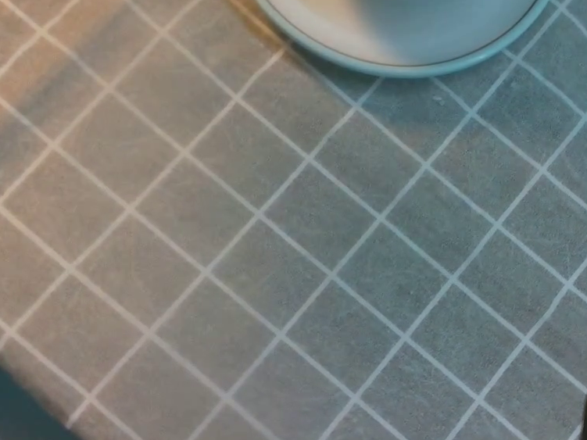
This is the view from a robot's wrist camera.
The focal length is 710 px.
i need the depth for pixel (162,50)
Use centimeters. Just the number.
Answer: 37.9
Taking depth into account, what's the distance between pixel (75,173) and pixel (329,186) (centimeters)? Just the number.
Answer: 12.4
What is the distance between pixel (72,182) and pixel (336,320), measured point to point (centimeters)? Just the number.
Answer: 14.5
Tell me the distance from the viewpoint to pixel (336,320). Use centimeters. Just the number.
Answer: 35.1
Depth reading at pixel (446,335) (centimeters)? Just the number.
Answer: 34.9
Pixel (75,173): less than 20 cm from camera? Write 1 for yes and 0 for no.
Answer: 0
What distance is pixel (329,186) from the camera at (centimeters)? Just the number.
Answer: 36.5
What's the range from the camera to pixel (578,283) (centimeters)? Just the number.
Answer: 35.5
